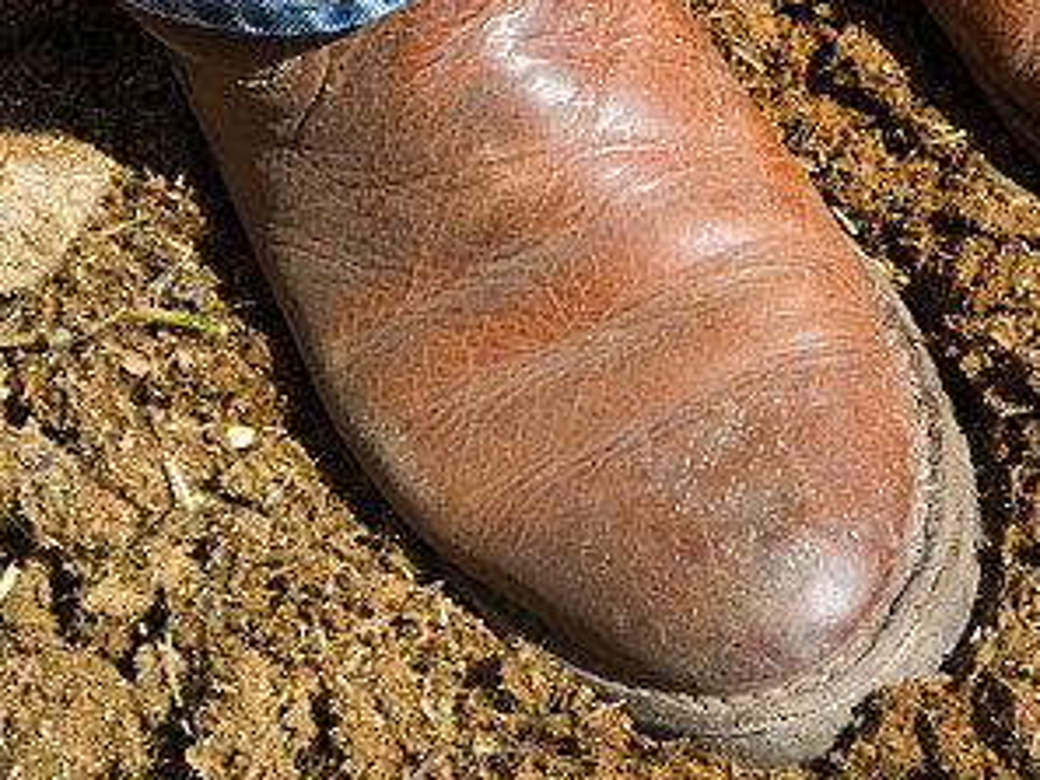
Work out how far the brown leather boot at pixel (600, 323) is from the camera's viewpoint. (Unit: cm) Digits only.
62.1
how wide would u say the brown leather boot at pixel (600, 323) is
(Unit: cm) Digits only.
10.8
